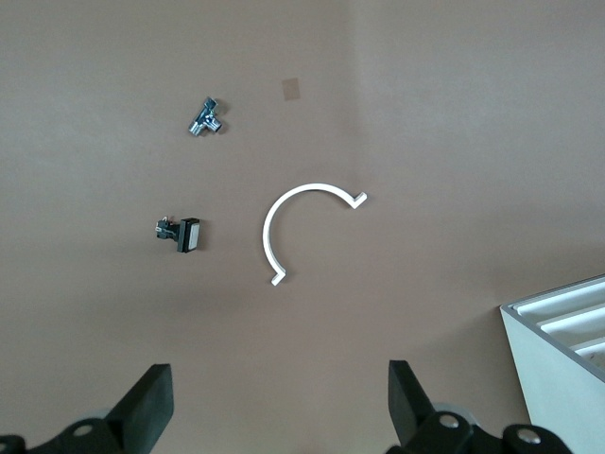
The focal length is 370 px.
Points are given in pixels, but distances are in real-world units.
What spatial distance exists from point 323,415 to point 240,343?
196 mm

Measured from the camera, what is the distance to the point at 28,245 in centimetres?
59.2

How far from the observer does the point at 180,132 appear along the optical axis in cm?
55.8

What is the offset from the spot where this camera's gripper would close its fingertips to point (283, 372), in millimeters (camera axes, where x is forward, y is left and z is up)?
(462, 28, -179)

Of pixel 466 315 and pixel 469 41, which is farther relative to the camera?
pixel 466 315

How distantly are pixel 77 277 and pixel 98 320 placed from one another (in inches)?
3.12

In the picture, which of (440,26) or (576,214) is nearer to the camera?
(440,26)

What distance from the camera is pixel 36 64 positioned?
1.777 ft

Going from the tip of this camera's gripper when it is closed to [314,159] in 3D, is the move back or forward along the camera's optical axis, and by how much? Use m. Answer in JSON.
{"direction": "forward", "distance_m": 0.399}

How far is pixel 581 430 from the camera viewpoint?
0.464 meters

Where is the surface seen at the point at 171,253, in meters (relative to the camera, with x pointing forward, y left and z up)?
(0.592, 0.217, -0.037)

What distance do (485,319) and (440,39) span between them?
1.460ft

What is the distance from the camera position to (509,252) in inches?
23.05

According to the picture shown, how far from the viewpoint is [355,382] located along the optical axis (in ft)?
2.062

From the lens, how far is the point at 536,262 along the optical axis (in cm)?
58.8

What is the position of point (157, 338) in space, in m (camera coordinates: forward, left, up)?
(0.618, 0.251, -0.181)

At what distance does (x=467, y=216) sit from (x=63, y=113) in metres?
0.644

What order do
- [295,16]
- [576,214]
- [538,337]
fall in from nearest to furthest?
[538,337]
[295,16]
[576,214]

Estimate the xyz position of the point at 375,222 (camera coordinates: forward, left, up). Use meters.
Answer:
(0.580, -0.111, 0.013)

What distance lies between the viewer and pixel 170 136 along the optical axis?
0.559 meters

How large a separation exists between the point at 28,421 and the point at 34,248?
0.319 metres

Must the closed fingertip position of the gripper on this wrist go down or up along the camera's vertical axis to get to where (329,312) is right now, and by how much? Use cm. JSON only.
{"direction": "down", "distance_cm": 7.2}

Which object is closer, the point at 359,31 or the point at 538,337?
the point at 538,337

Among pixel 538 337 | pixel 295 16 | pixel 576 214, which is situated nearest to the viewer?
pixel 538 337

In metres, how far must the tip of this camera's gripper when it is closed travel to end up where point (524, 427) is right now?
0.096

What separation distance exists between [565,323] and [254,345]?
0.469 m

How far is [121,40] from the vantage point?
1.753ft
